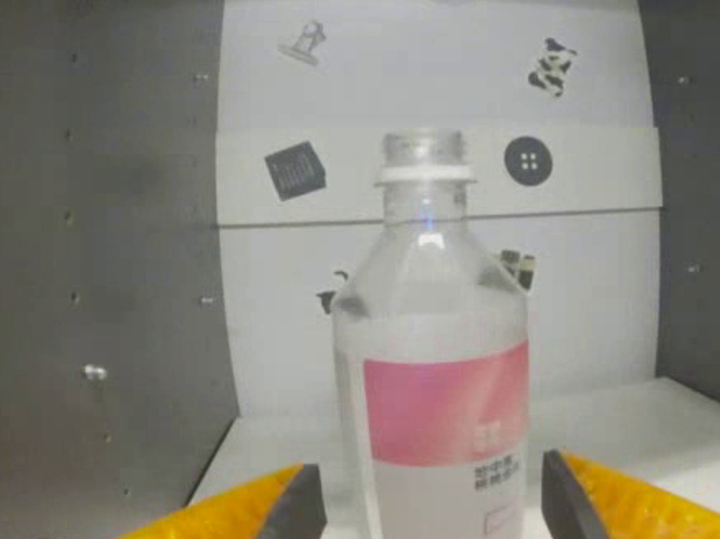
Depth estimate for the bottle at (440, 389), please.
14.4 cm

30 cm: is the spot at pixel (428, 218) farther than that from the camera? (yes/no)
No

Work out how far the spot at pixel (660, 459) is from the camera's viewpoint.
28.5 cm

is the camera less than 56 cm away from the spot at pixel (397, 118)
(yes/no)
Yes

